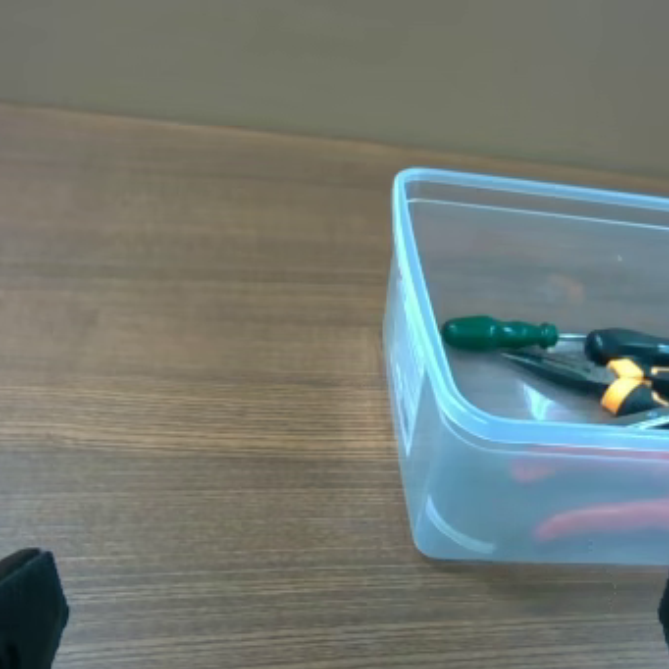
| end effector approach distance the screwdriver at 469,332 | 0.269 m |
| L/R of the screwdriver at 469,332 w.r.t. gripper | right |
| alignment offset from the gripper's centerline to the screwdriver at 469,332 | 0.059 m right, then 0.079 m down |
